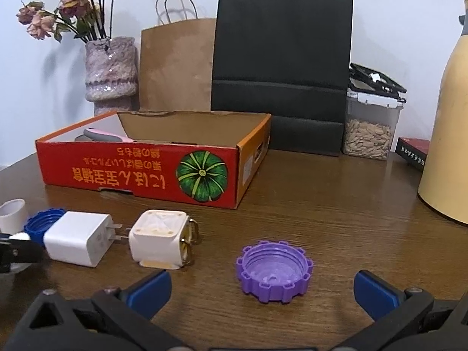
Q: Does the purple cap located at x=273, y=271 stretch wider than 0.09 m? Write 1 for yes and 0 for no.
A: 0
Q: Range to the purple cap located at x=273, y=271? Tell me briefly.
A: The distance from the camera to the purple cap located at x=273, y=271 is 19.9 cm.
